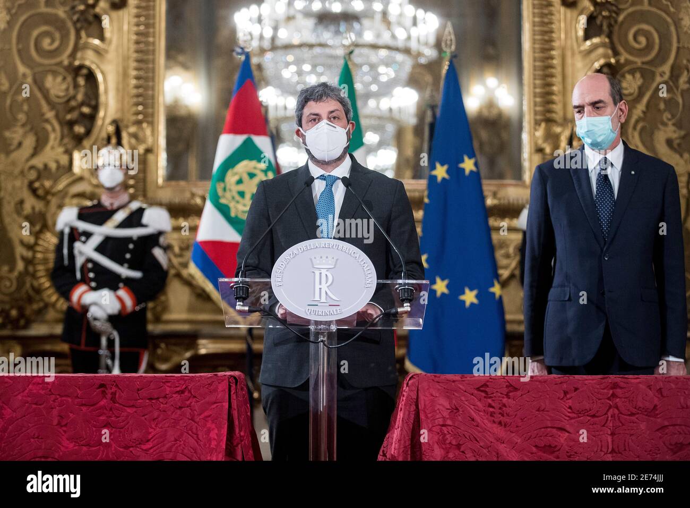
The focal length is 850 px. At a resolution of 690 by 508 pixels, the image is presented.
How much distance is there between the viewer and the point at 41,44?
5.17m

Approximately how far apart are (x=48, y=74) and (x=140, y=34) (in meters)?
0.61

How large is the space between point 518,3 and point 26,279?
3.46 m

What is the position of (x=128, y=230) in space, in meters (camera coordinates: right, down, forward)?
(-1.11, -0.12, 4.35)

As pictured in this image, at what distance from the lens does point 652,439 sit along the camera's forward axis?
2064 millimetres

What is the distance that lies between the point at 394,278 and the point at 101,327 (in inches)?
90.9

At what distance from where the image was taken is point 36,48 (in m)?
5.16

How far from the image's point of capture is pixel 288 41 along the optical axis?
16.9ft

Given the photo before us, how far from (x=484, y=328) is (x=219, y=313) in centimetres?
172

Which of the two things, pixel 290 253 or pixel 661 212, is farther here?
pixel 661 212

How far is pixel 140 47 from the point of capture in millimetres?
5145

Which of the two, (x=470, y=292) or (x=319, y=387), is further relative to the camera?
(x=470, y=292)

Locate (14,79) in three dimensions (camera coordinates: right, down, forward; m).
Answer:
(-2.00, -1.06, 5.14)

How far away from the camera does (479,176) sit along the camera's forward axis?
4293 mm

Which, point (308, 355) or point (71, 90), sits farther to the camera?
point (71, 90)

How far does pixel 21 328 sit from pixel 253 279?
11.4 ft

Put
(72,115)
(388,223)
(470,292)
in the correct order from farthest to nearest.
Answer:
1. (72,115)
2. (470,292)
3. (388,223)

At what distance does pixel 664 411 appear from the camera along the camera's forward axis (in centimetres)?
208

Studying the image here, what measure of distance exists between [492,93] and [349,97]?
123 cm

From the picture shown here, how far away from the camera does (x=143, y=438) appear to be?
2.05 meters

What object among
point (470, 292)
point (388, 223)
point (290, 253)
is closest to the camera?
point (290, 253)

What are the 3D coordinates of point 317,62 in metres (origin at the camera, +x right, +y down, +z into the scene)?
(-0.17, -1.17, 5.18)

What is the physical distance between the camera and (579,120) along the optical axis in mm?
2766
